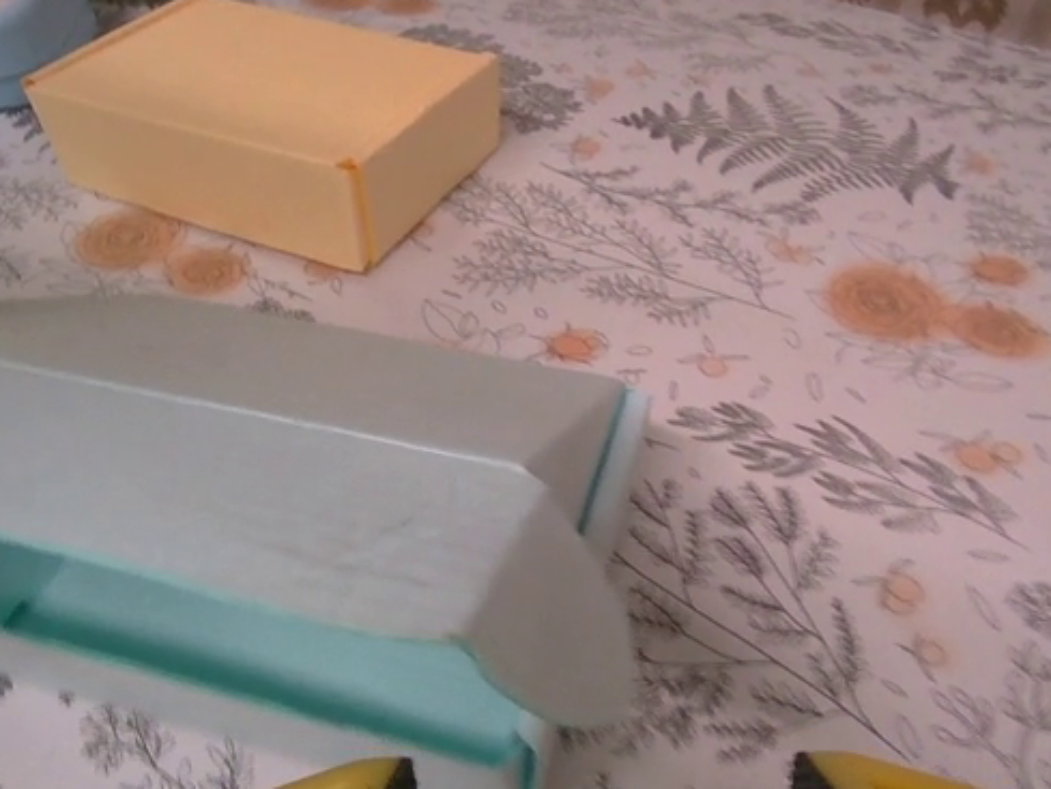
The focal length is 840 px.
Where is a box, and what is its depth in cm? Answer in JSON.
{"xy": [278, 130], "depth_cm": 29.7}
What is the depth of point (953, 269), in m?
0.33
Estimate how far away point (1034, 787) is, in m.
0.20
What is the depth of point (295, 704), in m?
0.20
